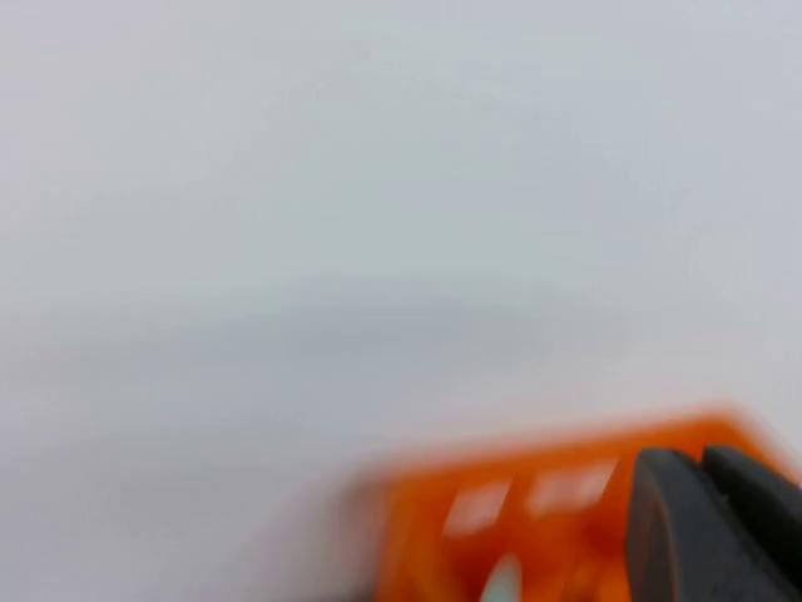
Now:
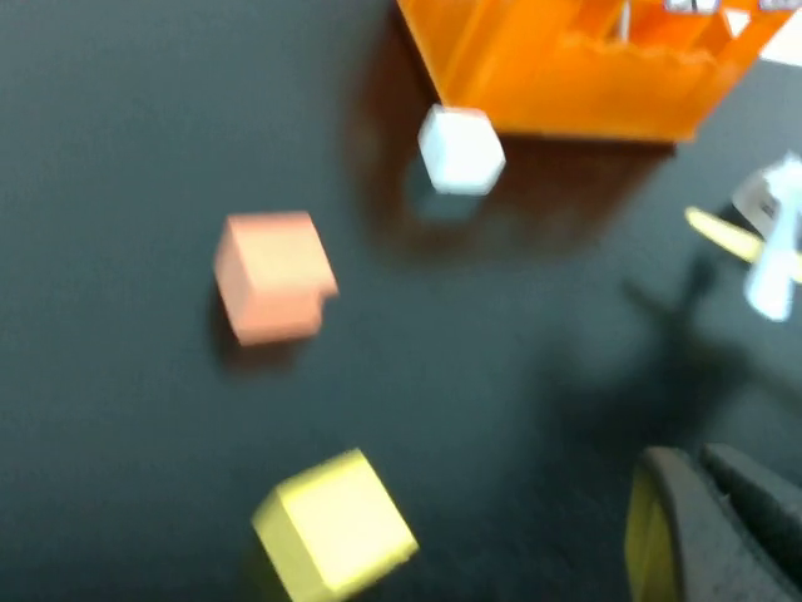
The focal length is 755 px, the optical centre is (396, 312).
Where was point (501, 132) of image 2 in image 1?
out of view
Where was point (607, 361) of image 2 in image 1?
out of view
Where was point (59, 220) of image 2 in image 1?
out of view
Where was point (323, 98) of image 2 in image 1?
out of view
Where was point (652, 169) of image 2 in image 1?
out of view
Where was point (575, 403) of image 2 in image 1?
out of view
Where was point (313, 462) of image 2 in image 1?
out of view
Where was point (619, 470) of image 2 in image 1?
out of view
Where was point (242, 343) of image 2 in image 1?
out of view
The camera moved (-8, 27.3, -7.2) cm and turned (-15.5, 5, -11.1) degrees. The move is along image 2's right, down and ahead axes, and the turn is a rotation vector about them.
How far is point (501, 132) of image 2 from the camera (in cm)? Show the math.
In image 1: out of view, so can't triangulate
Estimated depth: about 48.9 cm
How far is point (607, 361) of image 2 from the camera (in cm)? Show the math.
In image 1: out of view, so can't triangulate
Estimated depth: about 39.7 cm
